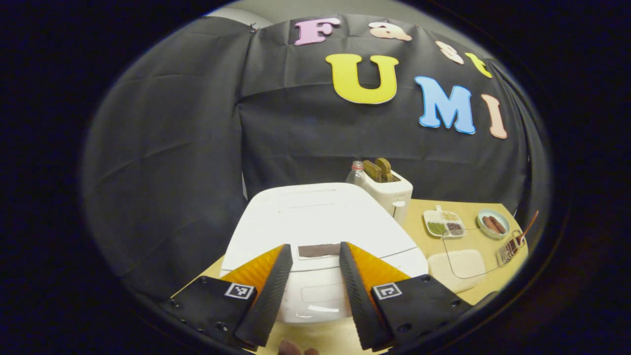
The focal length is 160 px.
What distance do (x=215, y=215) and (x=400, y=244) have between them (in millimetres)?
814

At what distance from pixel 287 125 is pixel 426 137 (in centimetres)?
68.7

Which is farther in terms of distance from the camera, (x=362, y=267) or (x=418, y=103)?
(x=418, y=103)

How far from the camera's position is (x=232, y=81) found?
64.2 cm

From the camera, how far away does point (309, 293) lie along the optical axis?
0.105 meters

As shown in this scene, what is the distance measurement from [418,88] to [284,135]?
2.417 ft

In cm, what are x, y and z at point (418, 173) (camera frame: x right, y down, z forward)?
(50.5, -4.3, 66.4)

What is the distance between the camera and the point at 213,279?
63 millimetres

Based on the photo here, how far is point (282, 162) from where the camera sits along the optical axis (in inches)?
31.83

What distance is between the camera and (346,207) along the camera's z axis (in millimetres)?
244

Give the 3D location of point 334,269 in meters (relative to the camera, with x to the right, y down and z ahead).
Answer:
(0.018, 0.099, 0.132)

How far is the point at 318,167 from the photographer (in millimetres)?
772

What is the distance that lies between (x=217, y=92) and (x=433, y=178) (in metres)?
1.240

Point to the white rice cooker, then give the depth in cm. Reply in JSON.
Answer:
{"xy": [320, 217], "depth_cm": 22.5}

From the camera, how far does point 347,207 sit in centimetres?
24.4

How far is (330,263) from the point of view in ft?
0.462

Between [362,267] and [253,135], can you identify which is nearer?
[362,267]

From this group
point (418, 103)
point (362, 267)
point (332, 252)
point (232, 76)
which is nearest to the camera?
point (362, 267)
